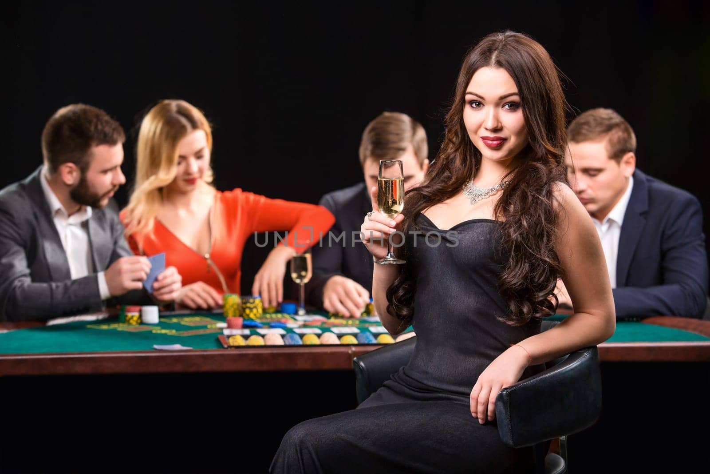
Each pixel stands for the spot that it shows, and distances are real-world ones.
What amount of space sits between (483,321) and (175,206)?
10.2ft

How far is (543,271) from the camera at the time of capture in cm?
220

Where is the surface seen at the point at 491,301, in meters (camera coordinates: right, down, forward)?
(0.38, 0.18, 2.27)

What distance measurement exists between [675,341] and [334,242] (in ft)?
6.99

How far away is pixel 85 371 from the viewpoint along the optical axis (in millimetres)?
3174

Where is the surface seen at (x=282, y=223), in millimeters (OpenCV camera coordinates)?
(-464, -88, 5211)

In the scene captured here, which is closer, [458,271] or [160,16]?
[458,271]

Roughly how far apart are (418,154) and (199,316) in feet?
5.13

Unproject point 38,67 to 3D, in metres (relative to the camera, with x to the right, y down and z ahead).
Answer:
(-2.08, -1.12, 5.37)

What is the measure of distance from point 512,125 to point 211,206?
3158 millimetres

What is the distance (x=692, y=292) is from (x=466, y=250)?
7.94 ft

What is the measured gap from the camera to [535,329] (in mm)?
2334

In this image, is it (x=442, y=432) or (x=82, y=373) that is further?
(x=82, y=373)

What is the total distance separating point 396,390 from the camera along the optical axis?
94.3 inches

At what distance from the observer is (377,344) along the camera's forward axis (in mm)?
3357

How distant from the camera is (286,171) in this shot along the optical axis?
5.81 m

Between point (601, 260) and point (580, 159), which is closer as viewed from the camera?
point (601, 260)

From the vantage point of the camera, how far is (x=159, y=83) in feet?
18.3

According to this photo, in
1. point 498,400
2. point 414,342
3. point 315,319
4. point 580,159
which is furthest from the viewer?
point 580,159

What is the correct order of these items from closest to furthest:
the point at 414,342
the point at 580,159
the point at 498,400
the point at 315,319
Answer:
the point at 498,400, the point at 414,342, the point at 315,319, the point at 580,159

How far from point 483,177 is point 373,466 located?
0.89m

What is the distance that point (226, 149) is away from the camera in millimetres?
5680

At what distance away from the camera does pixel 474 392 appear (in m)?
2.12
